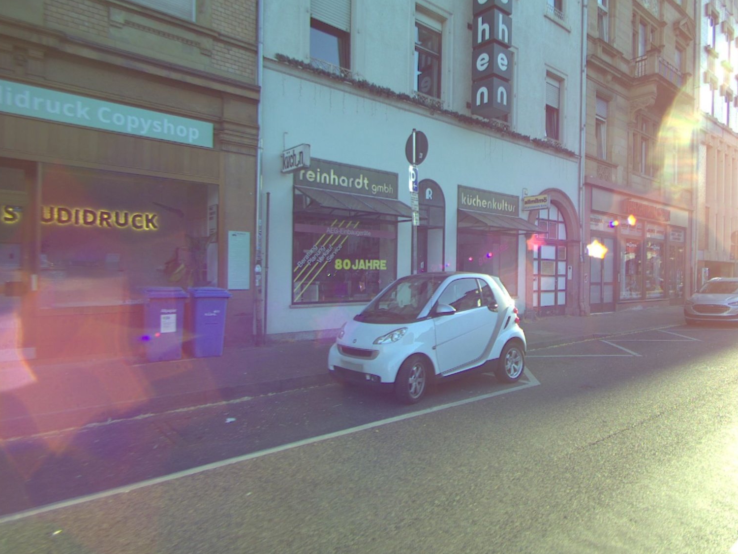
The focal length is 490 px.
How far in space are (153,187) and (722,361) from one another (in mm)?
11797

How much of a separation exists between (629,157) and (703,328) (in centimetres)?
801

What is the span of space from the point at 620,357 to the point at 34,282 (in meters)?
10.4

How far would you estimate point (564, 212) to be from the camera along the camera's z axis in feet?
52.2

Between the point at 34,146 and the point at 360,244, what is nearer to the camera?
the point at 34,146

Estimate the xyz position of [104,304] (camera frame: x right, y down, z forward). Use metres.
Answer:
(-4.02, 0.40, 7.70)

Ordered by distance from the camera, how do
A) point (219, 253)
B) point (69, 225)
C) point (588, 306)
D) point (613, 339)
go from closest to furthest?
point (219, 253) → point (69, 225) → point (613, 339) → point (588, 306)

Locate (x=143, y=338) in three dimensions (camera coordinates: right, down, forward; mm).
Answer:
(-3522, 919, 7907)

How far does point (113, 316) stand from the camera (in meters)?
7.69

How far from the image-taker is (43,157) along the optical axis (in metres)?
7.09

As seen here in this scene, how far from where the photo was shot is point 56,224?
10.2 meters

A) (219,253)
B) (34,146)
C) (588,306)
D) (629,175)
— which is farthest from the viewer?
(629,175)

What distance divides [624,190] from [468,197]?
9034 mm

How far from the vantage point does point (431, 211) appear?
12546 millimetres

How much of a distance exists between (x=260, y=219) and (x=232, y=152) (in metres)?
1.22

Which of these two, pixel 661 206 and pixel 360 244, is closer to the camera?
pixel 360 244

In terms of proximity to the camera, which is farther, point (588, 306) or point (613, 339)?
point (588, 306)

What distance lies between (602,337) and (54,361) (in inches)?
432

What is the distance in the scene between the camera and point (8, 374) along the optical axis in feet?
21.6

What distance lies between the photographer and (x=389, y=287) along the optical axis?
7.13 metres

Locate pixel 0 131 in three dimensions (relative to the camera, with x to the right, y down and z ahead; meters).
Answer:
(-4.92, -1.88, 6.82)

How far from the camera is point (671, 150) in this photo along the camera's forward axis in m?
20.8

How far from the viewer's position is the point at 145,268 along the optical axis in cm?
1115
